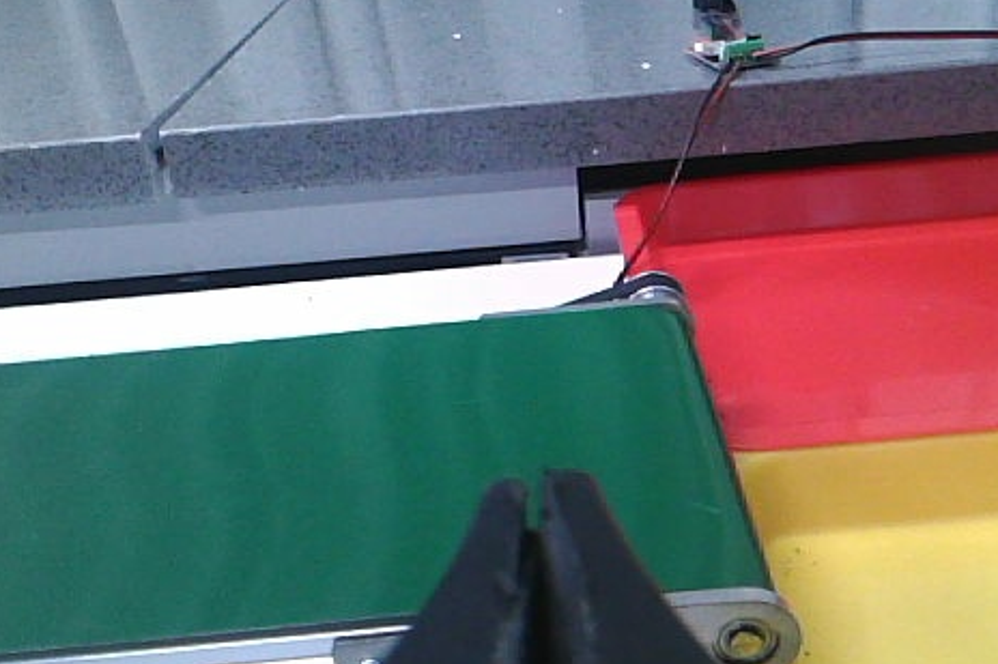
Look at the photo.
The green conveyor belt sits on which side of the fingers, left or right?
From what I can see, left.
From the camera, how far is the green conveyor belt?
Maybe 12.6 in.
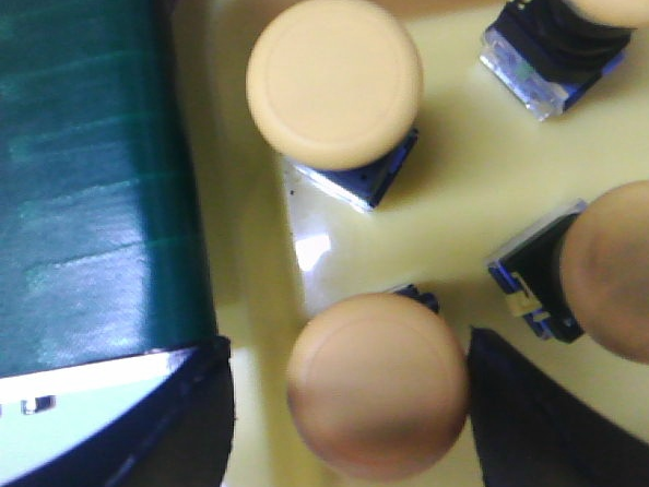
The yellow plastic tray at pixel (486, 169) sits on which side of the fingers, left or right?
From what I can see, right.
From the camera, how far is the yellow plastic tray?
Maybe 7.5 in.
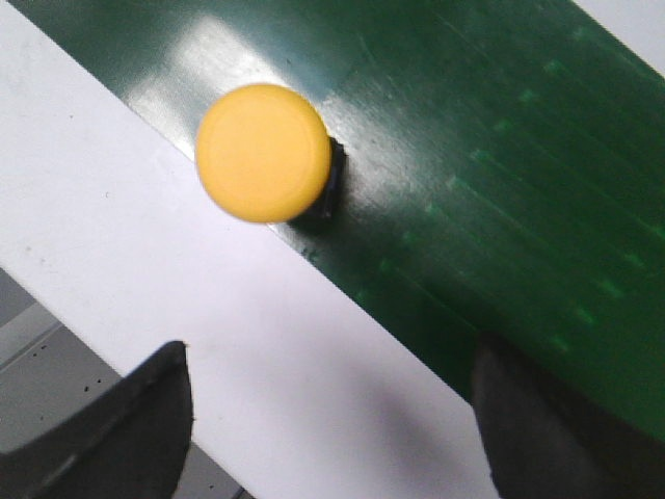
The yellow button sits on which side of the fingers, left or right?
From what I can see, left.
From the camera, how far is the yellow button?
Maybe 4.6 in.
